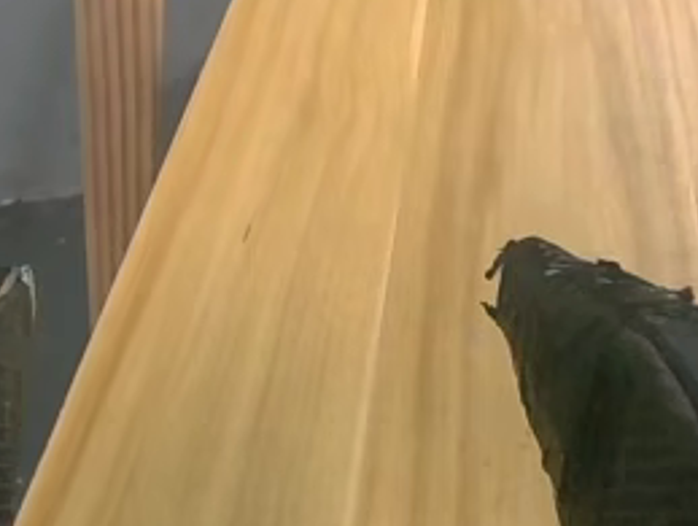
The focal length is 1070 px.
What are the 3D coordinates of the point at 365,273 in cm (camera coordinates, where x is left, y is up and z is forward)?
(-0.5, -0.4, 39.1)

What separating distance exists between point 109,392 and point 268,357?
54 millimetres

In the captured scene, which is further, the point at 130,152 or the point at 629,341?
the point at 130,152

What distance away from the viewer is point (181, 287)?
0.37m

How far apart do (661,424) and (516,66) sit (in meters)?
0.44

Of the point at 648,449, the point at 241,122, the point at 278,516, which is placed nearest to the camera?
the point at 648,449

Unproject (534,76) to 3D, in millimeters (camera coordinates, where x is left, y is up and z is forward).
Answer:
(-84, 85, 498)

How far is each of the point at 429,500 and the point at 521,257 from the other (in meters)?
0.23

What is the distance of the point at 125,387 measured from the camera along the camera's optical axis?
33.7cm

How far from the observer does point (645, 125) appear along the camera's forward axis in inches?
18.80

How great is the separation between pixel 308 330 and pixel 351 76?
0.16 metres

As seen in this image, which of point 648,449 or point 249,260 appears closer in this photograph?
point 648,449

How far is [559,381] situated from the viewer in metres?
0.09

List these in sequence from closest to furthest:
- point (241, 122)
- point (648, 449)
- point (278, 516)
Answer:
point (648, 449)
point (278, 516)
point (241, 122)

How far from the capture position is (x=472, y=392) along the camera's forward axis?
35.6 cm

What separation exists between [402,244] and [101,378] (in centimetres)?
12.8

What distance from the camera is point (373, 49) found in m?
0.50

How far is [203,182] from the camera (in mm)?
416

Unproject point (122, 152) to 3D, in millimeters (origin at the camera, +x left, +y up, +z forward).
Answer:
(125, 61, 573)

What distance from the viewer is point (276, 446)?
329mm

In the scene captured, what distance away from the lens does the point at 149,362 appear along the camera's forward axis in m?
0.35

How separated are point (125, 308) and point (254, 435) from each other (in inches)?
2.66

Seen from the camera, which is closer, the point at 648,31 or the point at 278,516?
the point at 278,516
